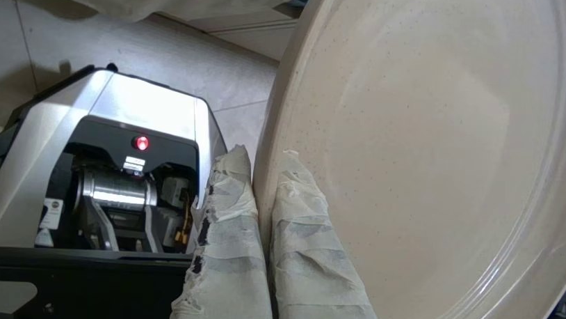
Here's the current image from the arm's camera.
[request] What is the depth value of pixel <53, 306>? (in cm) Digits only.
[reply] 22.0
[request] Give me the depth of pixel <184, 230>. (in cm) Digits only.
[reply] 100.0
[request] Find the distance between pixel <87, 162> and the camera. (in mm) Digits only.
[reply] 873
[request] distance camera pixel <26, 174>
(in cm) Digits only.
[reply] 76.4
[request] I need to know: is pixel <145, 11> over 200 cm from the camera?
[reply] No
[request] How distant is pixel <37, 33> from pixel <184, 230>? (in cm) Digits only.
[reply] 54.6
